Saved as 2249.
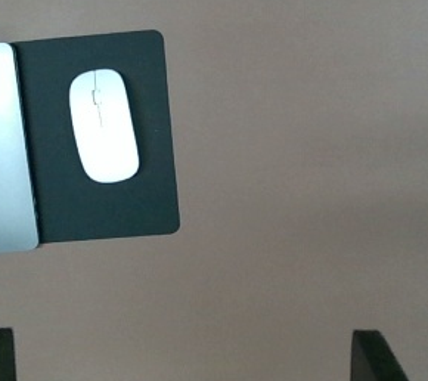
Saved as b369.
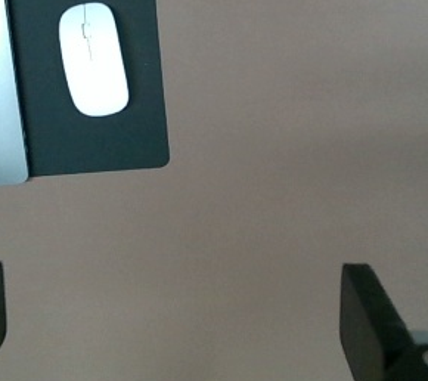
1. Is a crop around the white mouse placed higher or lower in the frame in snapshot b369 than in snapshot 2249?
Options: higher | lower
higher
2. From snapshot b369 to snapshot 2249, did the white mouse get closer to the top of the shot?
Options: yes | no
no
